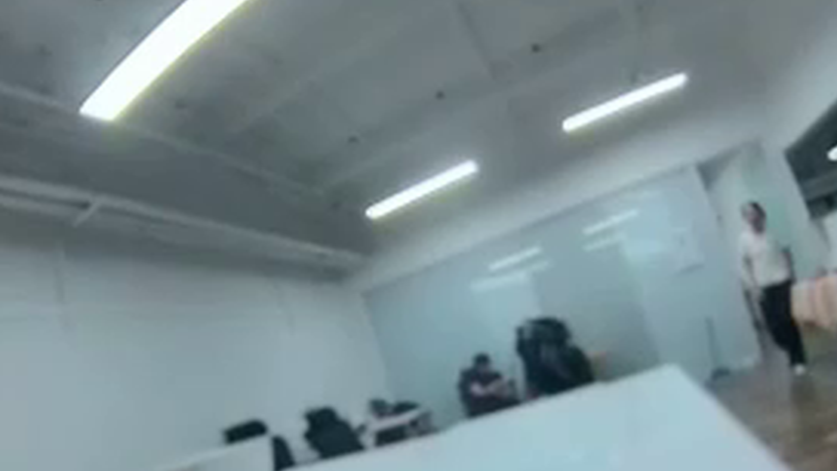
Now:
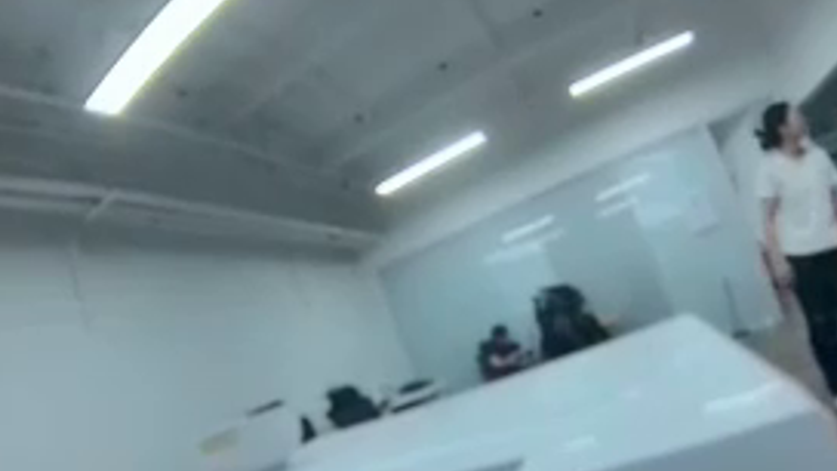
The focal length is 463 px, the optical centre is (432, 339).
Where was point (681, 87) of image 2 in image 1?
[673, 127]
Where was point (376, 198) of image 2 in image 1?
[366, 221]
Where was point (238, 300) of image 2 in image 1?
[222, 314]
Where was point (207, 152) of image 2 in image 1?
[200, 164]
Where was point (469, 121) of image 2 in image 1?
[462, 150]
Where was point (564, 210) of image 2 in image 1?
[552, 242]
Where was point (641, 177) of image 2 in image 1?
[629, 213]
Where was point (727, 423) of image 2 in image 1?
out of view
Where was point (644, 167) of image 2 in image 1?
[633, 204]
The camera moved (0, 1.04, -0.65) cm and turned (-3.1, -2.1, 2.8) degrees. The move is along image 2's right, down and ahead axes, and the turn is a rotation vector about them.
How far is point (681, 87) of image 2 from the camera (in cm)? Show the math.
Same point in image 1: (673, 127)
Lens distortion: too large to triangulate
Depth ≈ 449.1 cm
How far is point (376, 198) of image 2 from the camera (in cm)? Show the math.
Same point in image 1: (366, 221)
Lens distortion: small
Without the rotation = (366, 221) rotated by (3.1, 2.1, -2.8) degrees = (376, 198)
Disparity in x = 376 − 376 = 0 px, too small to triangulate
Depth ≈ 621.3 cm
